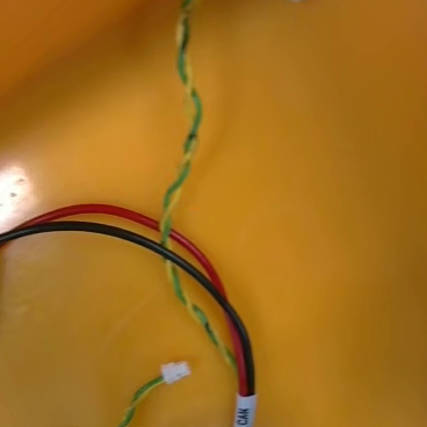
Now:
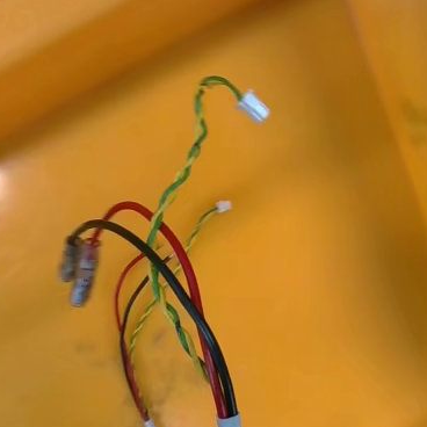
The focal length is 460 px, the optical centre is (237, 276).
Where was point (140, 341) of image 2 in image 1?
out of view
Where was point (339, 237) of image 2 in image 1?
[401, 414]
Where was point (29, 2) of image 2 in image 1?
out of view
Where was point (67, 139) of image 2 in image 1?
out of view
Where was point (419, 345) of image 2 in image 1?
out of view
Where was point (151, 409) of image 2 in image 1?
out of view
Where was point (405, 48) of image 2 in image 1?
out of view
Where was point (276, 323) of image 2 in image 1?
out of view
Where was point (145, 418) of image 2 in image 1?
out of view
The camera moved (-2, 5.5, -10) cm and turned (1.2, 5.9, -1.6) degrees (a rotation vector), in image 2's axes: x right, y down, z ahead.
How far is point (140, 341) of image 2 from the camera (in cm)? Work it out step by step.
In image 1: out of view, so can't triangulate
Estimated depth: about 22.3 cm
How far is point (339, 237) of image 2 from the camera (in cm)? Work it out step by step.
In image 1: (401, 414)
Lens distortion: small
Corrected for the turn = (401, 414) rotated by (-1.2, -5.9, 1.6) degrees = (346, 424)
Shift in y = 424 - 237 = 187 px
Pixels from centre = 424 - 276 = 148 px
Depth = (focal length * move down - pixels from centre * move ahead) / shift = (460 * 5.5 - 148 * (-10)) / 187 = (2530 - (-1480)) / 187 = 4010 / 187 = 21.4 cm
